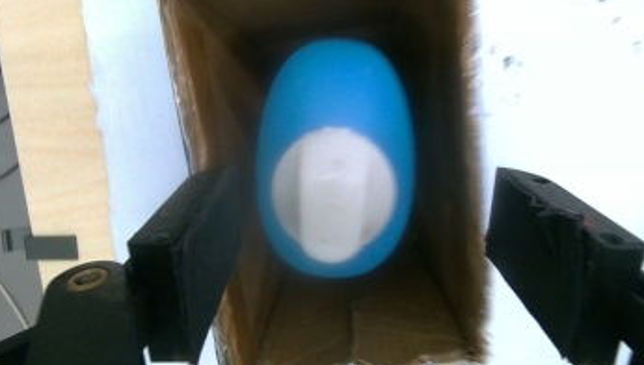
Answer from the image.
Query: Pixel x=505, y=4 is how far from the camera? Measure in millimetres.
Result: 278 millimetres
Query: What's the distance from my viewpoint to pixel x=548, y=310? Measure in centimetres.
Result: 8.1 centimetres
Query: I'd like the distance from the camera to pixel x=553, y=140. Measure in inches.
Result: 11.5 inches
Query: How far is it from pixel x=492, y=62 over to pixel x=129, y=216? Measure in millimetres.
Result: 300 millimetres
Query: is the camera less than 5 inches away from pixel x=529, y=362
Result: no
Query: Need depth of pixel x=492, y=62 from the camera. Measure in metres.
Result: 0.284 metres
